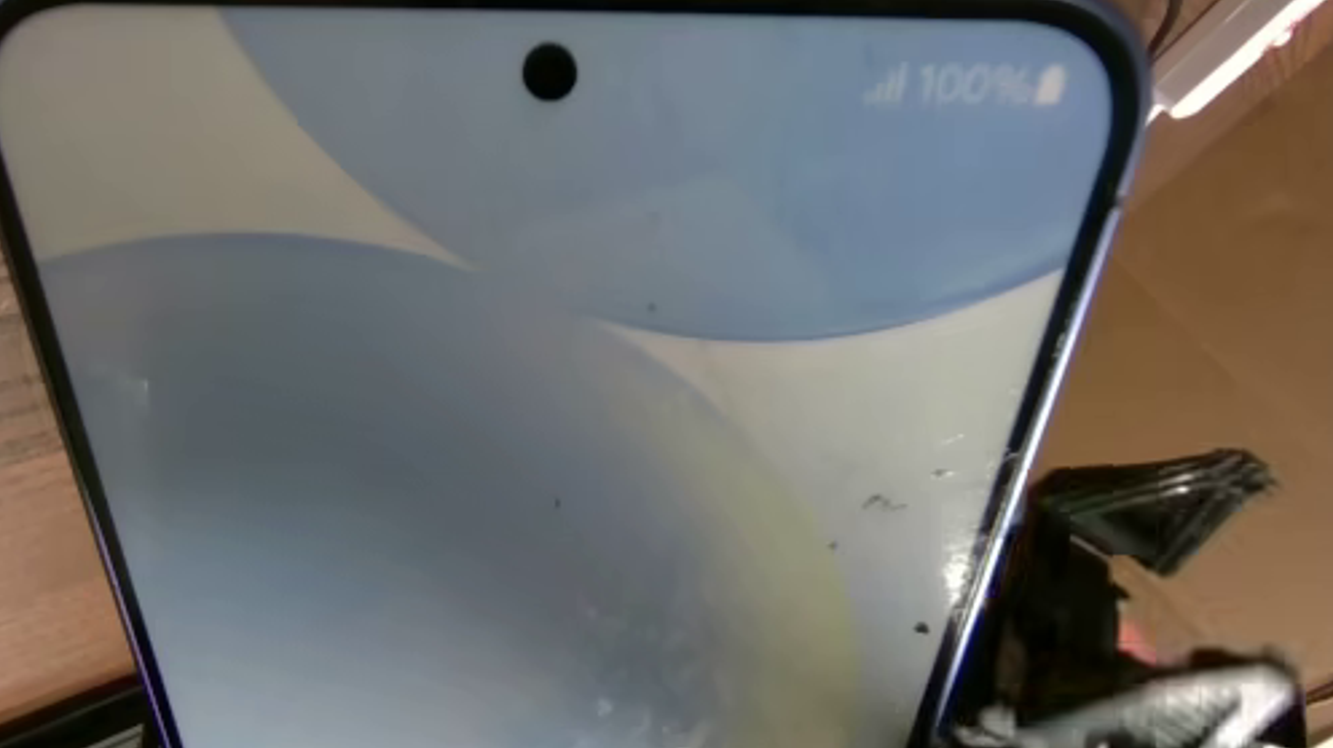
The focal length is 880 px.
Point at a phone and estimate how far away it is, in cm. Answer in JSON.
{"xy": [551, 296], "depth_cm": 6.2}
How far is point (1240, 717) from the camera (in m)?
0.286
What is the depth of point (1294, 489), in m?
0.769
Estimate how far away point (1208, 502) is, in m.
0.356
